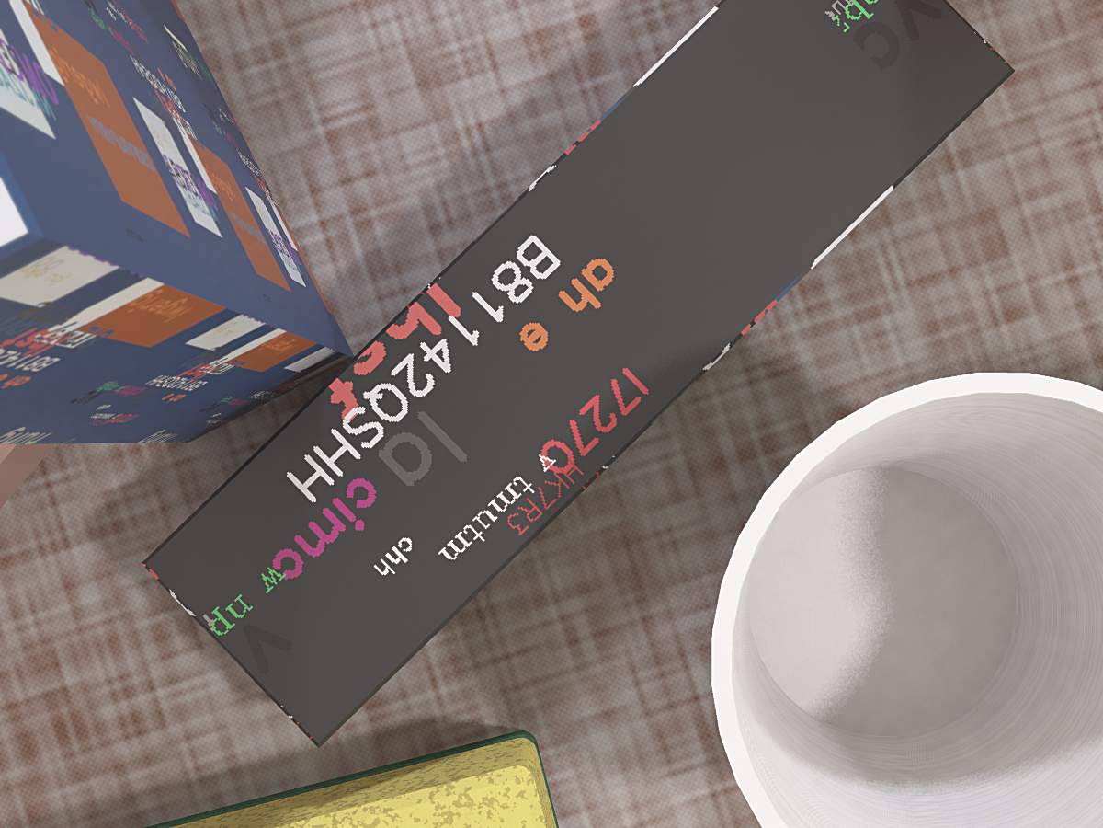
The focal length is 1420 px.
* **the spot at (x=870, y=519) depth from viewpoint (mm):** 292
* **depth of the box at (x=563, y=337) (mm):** 262
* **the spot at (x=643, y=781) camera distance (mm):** 295
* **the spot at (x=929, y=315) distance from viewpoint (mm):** 297
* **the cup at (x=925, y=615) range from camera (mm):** 292
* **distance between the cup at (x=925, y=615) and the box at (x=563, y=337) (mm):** 98
